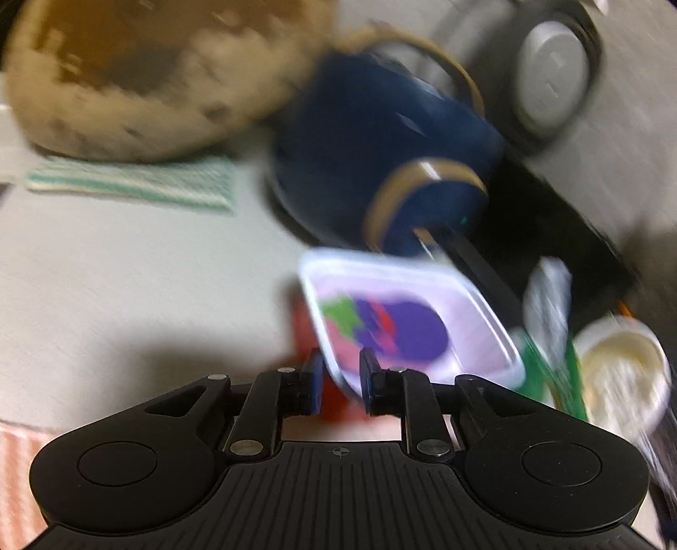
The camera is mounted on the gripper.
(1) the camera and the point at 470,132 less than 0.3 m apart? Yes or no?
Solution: yes
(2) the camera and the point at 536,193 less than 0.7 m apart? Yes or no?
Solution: yes
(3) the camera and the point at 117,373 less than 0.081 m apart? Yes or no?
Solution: no
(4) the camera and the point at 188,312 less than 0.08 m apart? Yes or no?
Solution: no
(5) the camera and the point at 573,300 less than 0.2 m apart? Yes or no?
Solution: no
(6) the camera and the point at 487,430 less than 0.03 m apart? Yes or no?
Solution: no
